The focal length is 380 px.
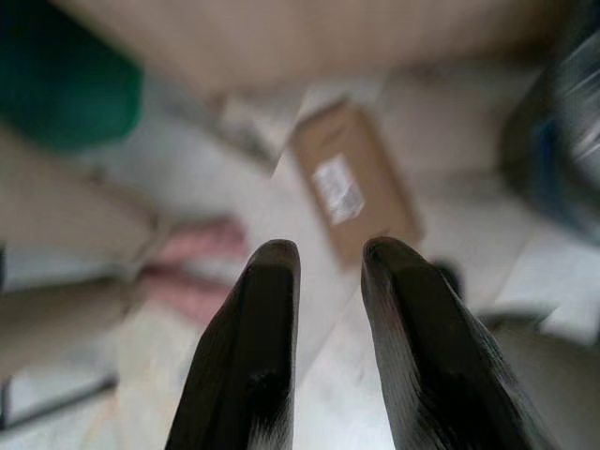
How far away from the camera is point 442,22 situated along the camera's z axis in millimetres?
449

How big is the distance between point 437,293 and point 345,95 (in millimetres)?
615

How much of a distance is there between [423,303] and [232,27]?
16.95 inches

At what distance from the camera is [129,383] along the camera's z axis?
751 mm

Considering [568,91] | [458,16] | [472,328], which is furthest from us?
[458,16]

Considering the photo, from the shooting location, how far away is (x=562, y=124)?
0.310 m

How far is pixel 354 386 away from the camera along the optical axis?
62.0cm

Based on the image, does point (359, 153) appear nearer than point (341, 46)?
No

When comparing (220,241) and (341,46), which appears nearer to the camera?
(341,46)

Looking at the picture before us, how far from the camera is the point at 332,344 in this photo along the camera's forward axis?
632mm

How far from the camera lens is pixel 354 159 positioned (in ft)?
2.019

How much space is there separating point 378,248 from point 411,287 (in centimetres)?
2.0

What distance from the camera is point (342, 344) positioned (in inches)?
24.71

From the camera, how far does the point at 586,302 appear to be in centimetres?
55.0

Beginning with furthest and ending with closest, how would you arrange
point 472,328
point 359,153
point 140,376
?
point 140,376, point 359,153, point 472,328

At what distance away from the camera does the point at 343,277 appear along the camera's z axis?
0.629 metres

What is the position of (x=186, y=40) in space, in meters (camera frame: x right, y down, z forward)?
(-0.134, -0.208, 0.433)

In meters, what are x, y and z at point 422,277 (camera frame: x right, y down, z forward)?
(0.023, 0.011, 0.073)

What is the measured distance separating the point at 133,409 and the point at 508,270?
2.431 feet

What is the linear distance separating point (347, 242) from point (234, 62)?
1.040 feet

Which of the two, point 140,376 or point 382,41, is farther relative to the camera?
point 140,376

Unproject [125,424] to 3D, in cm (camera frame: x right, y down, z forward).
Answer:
(-35.7, 41.0, 75.4)

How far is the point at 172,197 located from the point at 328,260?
1.219 feet
